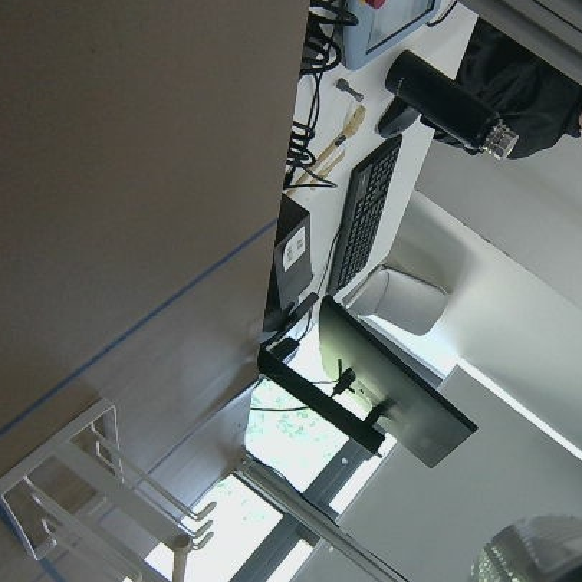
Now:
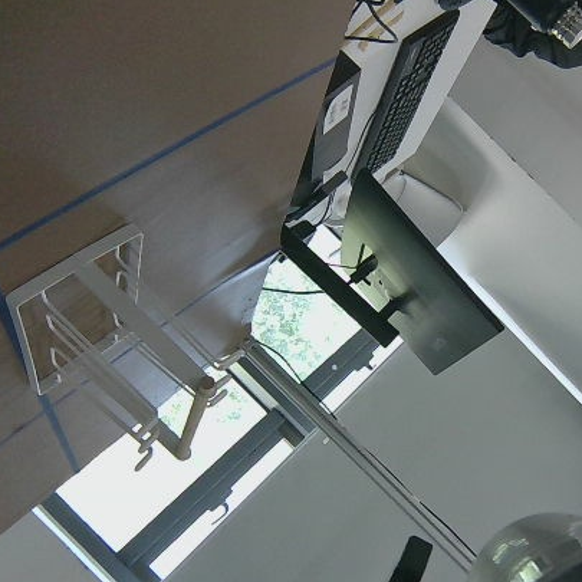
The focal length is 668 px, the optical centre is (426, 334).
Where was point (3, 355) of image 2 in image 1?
out of view
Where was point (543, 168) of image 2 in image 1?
[517, 245]
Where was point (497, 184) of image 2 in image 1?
[477, 265]
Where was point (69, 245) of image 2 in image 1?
[46, 429]
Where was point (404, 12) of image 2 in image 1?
[346, 150]
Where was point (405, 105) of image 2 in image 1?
[367, 221]
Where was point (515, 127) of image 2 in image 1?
[485, 210]
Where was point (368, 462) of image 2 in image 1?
[374, 566]
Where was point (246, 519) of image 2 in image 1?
out of view
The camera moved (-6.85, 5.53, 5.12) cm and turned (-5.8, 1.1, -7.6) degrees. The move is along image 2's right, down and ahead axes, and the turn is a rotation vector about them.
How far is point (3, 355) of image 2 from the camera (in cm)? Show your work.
Match in image 1: out of view, so can't triangulate
Estimated depth ~ 64.3 cm
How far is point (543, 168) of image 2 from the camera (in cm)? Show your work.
Match in image 1: (517, 245)
Lens distortion: small
With the camera's turn undone = (517, 245) rotated by (5.8, -1.1, 7.6) degrees = (521, 188)
Parallax in x = 521 - 543 = -22 px
Pixels from centre = 521 - 426 = 95 px
Depth = (focal length * move right - pixels from centre * move ahead) / parallax = (668 * (-6.85) - 95 * 5.12) / (-22) = (-4575.8 - 486.4) / (-22) = -5062.2 / (-22) = 230.1 cm
